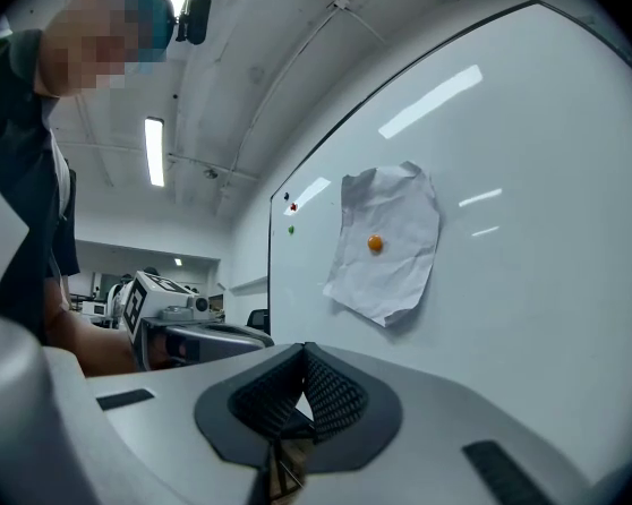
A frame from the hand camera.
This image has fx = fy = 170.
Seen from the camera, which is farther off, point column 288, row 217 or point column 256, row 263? point column 256, row 263
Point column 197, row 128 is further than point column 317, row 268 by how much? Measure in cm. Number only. 113.1
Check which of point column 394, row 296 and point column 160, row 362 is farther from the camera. point column 394, row 296
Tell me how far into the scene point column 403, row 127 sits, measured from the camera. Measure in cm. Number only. 29.8
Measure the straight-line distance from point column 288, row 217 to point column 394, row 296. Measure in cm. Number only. 49.0
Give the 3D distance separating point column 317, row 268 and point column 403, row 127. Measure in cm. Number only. 39.4
